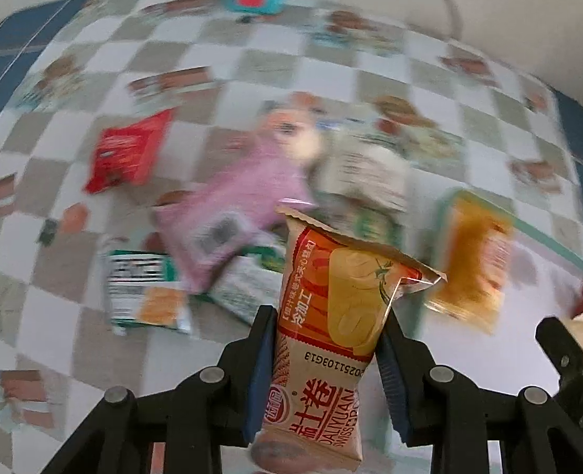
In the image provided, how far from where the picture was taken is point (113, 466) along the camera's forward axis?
0.047 metres

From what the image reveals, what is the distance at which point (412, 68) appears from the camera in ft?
1.149

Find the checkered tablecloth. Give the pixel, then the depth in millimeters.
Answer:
(61, 291), 221 millimeters

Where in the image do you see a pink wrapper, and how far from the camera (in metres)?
(232, 223), 0.203 metres

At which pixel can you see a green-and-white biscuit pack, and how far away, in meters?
(143, 291), 0.207 meters

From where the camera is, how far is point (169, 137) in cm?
27.9

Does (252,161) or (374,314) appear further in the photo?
(252,161)

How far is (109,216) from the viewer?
24.8 cm

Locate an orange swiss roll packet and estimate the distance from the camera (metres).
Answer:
(329, 328), 0.100 metres

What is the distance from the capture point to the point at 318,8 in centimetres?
37.5

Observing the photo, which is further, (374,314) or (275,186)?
(275,186)

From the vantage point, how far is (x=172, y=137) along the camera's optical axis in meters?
0.279

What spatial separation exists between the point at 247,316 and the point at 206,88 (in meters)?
0.233

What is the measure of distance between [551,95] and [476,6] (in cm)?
20.3

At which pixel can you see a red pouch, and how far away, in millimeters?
(129, 150), 220 millimeters

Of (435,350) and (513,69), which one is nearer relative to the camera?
(435,350)

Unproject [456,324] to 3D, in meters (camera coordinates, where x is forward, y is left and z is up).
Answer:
(0.244, -0.140, -0.076)

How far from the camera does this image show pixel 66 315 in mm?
216

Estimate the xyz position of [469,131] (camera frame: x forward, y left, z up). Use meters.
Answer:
(0.324, -0.208, 0.125)

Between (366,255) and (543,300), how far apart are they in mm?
294

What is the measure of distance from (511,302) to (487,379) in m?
0.080

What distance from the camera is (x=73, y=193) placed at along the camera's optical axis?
250 millimetres
